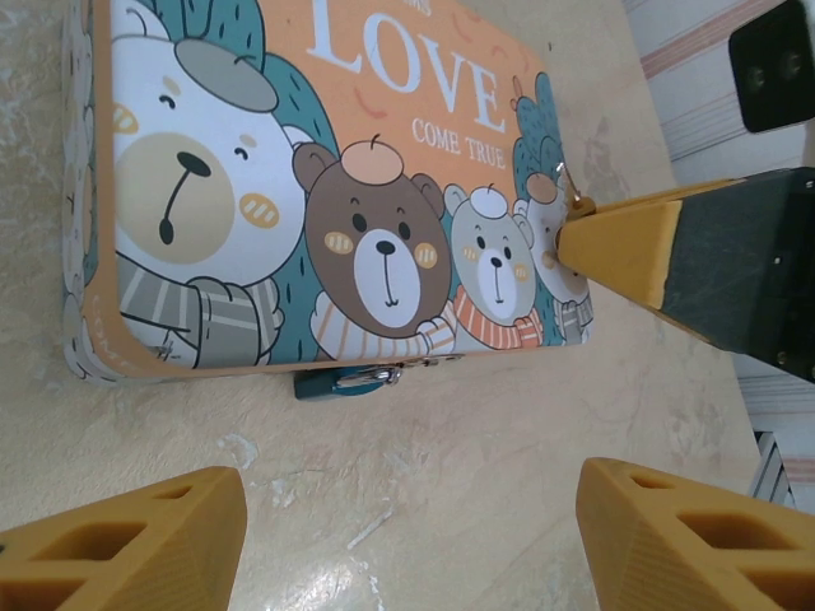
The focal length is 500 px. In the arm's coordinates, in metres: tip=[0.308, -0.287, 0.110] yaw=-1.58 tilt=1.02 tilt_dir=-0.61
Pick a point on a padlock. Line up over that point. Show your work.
Padlock: pixel (347, 379)
Spot straight below the gripper: (208, 476)
Gap right in the image ≈ 0.030 m
Gap up in the image ≈ 0.031 m
Image right, in the arm's axes = (cos(yaw), sin(yaw)) = (cos(-1.58), sin(-1.58)) = (-0.009, -1.000)
Image up, in the arm's axes = (-sin(yaw), cos(yaw)) = (1.000, -0.009)
Move = gap right * image right + gap up * image up = 0.030 * (-0.009, -1.000) + 0.031 * (1.000, -0.009) = (0.031, -0.030) m
New position = tip + move = (0.308, -0.287) + (0.031, -0.030) = (0.339, -0.317) m
Distance to move = sqrt(0.031^2 + (-0.030)^2) = 0.043 m
Lined up already (within 0.02 m)? 0.043 >= 0.02, so no
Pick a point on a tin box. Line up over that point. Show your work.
Tin box: pixel (420, 166)
Spot straight below the gripper: (208, 476)
Gap right in the image ≈ 0.021 m
Gap up in the image ≈ 0.089 m
Image right, in the arm's axes = (cos(yaw), sin(yaw)) = (cos(-1.58), sin(-1.58)) = (-0.009, -1.000)
Image up, in the arm's axes = (-sin(yaw), cos(yaw)) = (1.000, -0.009)
Move = gap right * image right + gap up * image up = 0.021 * (-0.009, -1.000) + 0.089 * (1.000, -0.009) = (0.089, -0.022) m
New position = tip + move = (0.308, -0.287) + (0.089, -0.022) = (0.397, -0.309) m
Distance to move = sqrt(0.089^2 + (-0.022)^2) = 0.092 m
Lined up already (within 0.02 m)? 0.092 >= 0.02, so no
